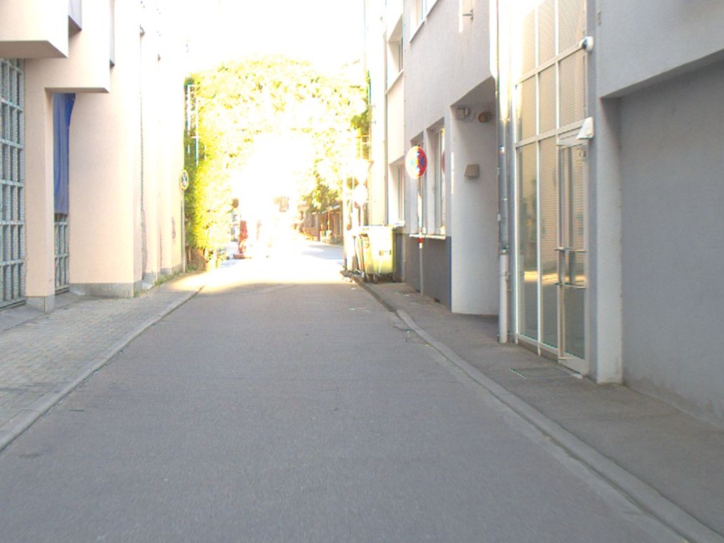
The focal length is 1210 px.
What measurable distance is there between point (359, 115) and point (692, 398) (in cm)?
3108

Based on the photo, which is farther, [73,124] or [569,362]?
[73,124]

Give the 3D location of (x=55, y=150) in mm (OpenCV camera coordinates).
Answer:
(-5347, -2005, 20753)

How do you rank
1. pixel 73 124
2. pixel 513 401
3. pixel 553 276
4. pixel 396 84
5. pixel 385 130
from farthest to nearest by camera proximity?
pixel 385 130 → pixel 396 84 → pixel 73 124 → pixel 553 276 → pixel 513 401

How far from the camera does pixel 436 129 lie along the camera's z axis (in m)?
23.7

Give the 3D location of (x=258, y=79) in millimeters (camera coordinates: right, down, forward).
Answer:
(-3435, -6099, 39950)

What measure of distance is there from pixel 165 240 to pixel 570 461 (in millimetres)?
26663

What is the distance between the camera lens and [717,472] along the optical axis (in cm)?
771

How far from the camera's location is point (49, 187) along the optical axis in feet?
66.1

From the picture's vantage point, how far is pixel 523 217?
15.3 metres

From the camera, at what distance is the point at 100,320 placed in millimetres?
18718

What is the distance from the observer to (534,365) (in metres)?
13.3

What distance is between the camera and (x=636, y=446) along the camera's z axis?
8713 millimetres

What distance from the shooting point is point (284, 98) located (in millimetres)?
40229

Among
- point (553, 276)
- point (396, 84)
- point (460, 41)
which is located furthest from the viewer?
point (396, 84)

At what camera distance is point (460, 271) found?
20585 mm

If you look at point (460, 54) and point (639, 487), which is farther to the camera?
point (460, 54)

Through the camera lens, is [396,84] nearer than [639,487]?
No

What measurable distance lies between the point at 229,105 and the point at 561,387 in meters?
29.8

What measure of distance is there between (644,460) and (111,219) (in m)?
17.8

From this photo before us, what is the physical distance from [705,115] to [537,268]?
473cm

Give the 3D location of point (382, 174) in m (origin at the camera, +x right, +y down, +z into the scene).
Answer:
(0.61, -2.78, 36.22)

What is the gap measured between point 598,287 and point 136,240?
14850mm
